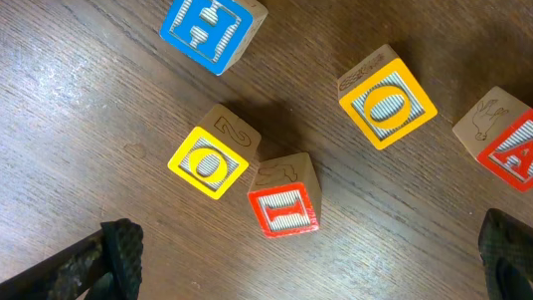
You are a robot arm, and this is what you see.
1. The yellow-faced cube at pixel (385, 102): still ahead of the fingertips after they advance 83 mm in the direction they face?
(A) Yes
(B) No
B
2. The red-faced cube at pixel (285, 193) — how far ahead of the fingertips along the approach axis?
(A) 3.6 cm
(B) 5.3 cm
B
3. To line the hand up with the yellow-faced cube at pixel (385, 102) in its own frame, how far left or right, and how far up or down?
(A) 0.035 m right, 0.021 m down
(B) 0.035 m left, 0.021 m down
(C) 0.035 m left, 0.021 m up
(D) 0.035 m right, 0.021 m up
D
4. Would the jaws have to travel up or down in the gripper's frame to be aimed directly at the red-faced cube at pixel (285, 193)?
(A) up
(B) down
B
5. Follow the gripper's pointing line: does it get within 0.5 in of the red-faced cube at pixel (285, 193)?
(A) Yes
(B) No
B
